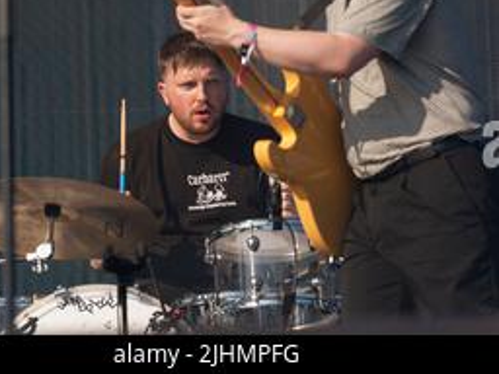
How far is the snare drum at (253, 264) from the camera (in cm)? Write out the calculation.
Endpoints: (204, 257), (316, 257)
Physical span ≈ 34.8 cm
Apparent span = 316 - 204 = 112 px
Focal length ≈ 4010 px
Depth = focal length * physical span / apparent span = 4010 * 34.8 / 112 = 1246.0 cm
